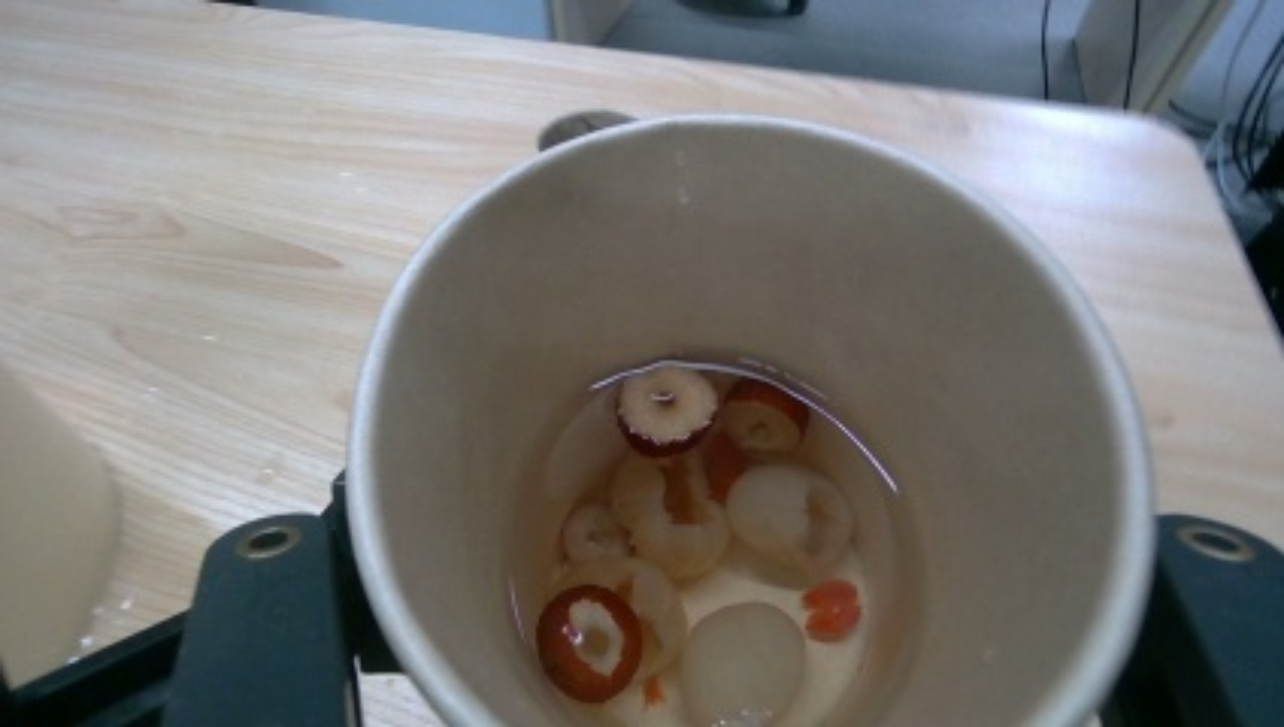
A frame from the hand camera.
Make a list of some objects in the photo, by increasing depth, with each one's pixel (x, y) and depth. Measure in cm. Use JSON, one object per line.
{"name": "beige cup", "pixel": [59, 501], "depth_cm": 15.6}
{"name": "black cable", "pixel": [1188, 119], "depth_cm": 133.6}

